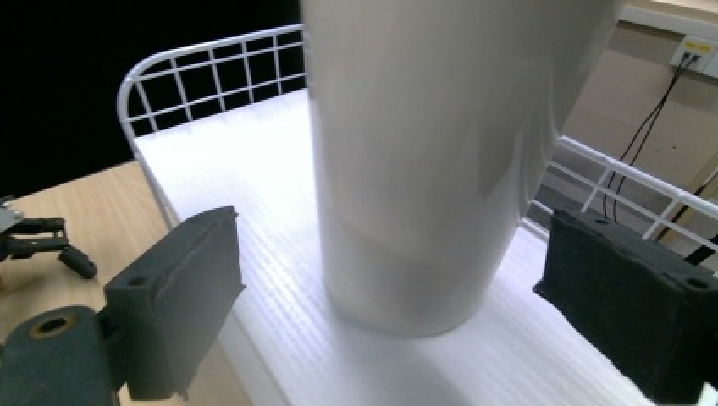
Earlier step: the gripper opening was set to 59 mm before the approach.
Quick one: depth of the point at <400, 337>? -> About 151 millimeters
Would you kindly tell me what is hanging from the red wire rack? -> The wire rack is actually white.
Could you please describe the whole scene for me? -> A plain, pale cup-like object that narrows towards its base stands on a white surface edged with white wire racking. Two dark gripper fingers reach in from either side of it. A light wooden surface is visible on the left, and there are dark cables near a wall on the right.
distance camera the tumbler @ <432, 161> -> About 101 millimeters
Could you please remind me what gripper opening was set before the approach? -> The gripper opening was set to 59 mm.
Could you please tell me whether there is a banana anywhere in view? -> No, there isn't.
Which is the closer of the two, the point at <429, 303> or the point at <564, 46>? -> The point at <564, 46>
